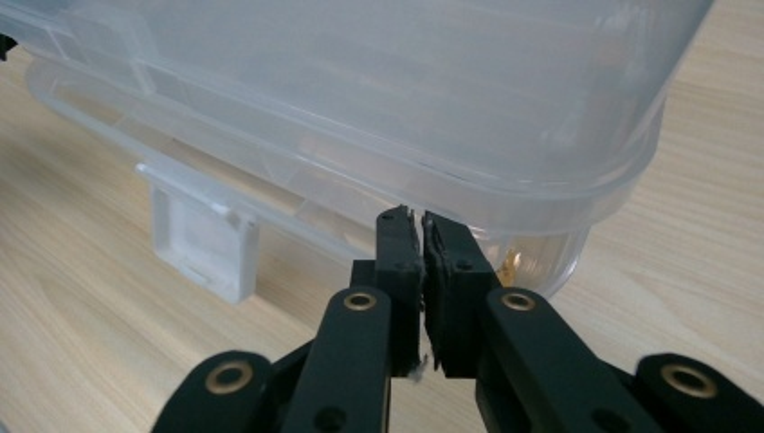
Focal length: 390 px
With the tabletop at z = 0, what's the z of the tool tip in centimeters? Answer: 13.1
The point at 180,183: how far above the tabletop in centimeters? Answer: 10.5
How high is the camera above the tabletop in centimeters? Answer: 23.1
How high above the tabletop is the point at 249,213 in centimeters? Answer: 9.6
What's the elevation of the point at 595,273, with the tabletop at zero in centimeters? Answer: 0.0
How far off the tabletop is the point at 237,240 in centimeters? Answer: 8.3
